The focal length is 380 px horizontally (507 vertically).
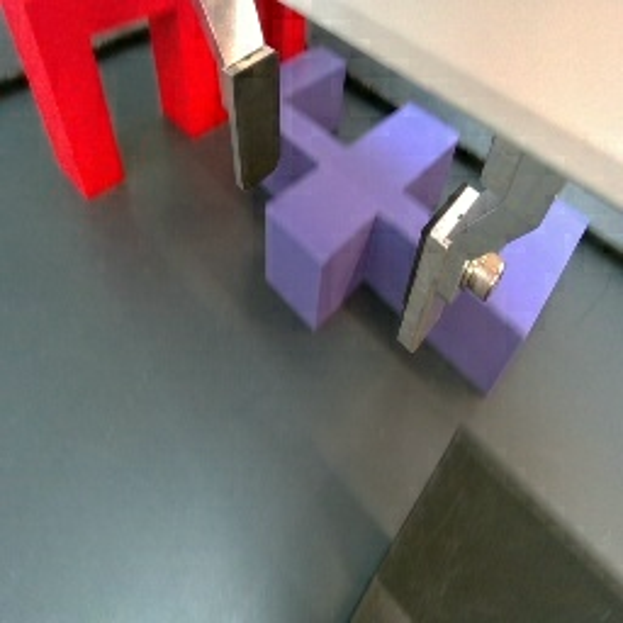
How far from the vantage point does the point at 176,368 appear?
5.69 inches

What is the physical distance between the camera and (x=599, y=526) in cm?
12.8

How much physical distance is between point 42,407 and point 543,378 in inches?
7.59

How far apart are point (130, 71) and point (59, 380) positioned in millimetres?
180

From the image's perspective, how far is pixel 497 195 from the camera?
9.2cm

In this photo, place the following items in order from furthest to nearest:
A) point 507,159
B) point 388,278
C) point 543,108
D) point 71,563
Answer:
point 388,278
point 71,563
point 507,159
point 543,108

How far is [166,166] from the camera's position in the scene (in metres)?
0.204

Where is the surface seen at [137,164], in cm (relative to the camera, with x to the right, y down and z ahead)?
(-8.9, -6.0, 20.2)

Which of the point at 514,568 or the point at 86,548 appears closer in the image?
the point at 514,568

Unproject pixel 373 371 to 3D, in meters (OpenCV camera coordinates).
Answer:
(0.027, 0.017, 0.151)

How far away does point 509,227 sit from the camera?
0.298ft

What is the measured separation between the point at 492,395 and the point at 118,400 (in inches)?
5.61

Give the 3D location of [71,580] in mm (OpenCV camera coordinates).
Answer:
(-66, 57, 108)

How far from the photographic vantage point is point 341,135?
0.233 m

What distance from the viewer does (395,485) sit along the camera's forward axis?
129 mm

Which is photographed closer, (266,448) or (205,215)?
(266,448)

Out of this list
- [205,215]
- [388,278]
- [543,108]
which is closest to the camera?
[543,108]

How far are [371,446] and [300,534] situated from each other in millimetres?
34

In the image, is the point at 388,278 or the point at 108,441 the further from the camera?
the point at 388,278

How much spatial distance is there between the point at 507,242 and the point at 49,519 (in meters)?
0.143

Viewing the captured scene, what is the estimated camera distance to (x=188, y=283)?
0.542 feet

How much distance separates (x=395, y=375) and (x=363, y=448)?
0.092ft

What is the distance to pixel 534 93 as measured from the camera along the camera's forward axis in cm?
6.1
